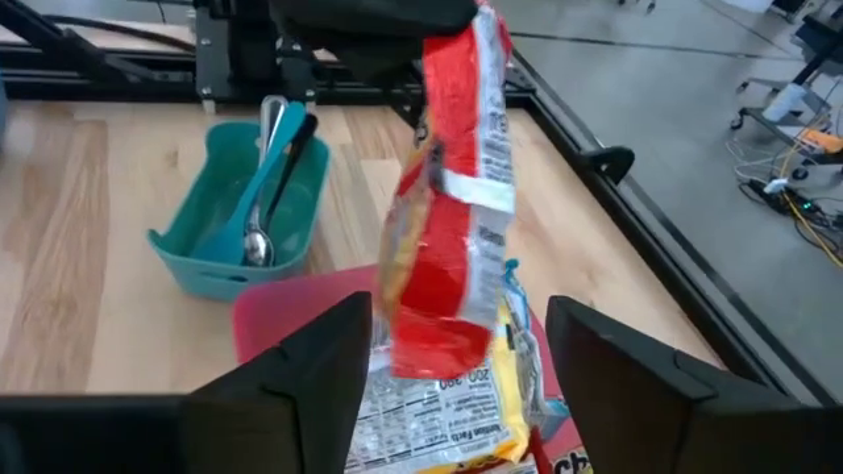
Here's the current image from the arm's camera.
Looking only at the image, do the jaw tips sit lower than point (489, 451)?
No.
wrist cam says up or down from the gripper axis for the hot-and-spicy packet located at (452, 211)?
Up.
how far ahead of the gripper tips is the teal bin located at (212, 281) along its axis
~6.5 inches.
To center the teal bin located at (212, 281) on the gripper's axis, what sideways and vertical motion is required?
Left: 6.0 inches, down: 2.9 inches.
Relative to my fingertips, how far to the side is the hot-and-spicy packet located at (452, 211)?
Left: 0.1 inches.
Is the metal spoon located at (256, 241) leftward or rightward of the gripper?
Left.
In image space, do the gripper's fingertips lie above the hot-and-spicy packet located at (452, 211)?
No.
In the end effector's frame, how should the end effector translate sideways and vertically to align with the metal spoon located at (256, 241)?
Left: 5.5 inches, down: 2.5 inches.
